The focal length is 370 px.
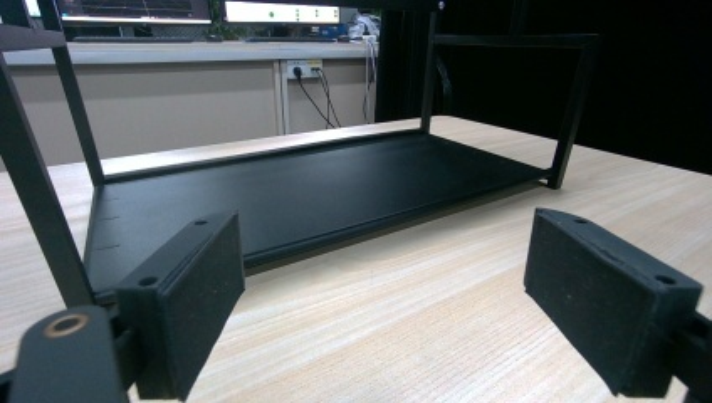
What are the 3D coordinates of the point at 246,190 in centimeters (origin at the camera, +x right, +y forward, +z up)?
(-10.4, 34.8, 1.1)

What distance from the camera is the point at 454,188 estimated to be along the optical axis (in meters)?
0.36

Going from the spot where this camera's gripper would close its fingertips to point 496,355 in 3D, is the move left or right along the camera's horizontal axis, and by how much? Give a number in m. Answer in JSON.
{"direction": "right", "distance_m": 0.062}

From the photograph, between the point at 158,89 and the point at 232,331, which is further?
the point at 158,89

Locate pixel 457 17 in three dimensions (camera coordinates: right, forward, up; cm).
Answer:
(34.6, 123.0, 62.6)

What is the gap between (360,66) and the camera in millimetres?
1651

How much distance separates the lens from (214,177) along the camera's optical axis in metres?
0.38

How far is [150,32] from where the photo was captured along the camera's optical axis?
150.9 cm

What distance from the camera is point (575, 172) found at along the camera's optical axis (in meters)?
0.46

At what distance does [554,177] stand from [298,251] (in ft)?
1.00

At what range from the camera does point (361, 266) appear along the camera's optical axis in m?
0.26

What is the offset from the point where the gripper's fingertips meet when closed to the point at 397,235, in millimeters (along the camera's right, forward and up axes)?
(24, 183, -20)

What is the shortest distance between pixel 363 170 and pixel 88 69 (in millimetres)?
1212

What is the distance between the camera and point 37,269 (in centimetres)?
24.4

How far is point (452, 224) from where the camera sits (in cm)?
31.9

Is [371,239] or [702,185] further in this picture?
[702,185]

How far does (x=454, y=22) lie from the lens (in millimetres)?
1248

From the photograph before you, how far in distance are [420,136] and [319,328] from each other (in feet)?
1.30

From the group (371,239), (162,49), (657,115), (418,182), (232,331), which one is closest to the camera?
(232,331)

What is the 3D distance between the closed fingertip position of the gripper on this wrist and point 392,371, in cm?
9.5

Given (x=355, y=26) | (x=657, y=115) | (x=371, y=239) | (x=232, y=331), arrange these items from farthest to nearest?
(x=355, y=26) → (x=657, y=115) → (x=371, y=239) → (x=232, y=331)

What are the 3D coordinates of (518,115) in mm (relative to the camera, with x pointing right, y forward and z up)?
(501, 1122, 270)

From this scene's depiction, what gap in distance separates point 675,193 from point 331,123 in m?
1.41

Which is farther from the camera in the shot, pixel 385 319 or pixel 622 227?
pixel 622 227

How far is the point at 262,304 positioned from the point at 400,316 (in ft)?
0.27

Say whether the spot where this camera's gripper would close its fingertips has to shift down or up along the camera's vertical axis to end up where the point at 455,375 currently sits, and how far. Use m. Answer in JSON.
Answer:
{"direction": "down", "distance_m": 0.075}

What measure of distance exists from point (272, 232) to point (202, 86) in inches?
49.98
